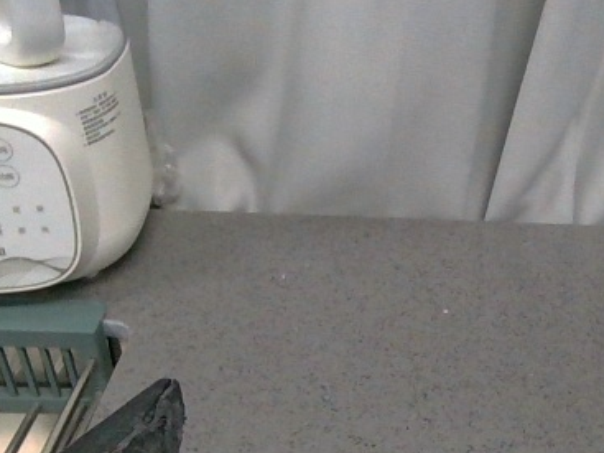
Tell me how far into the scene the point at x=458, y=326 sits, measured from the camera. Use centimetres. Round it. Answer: It's 50 centimetres away.
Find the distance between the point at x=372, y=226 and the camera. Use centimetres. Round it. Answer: Somewhere near 64 centimetres.
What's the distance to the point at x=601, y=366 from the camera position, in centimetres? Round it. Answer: Approximately 46 centimetres.
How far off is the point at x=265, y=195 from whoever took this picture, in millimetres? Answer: It's 667 millimetres away.
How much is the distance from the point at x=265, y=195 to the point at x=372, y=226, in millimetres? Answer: I'd say 111 millimetres.
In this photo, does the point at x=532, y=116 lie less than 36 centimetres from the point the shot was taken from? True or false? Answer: false
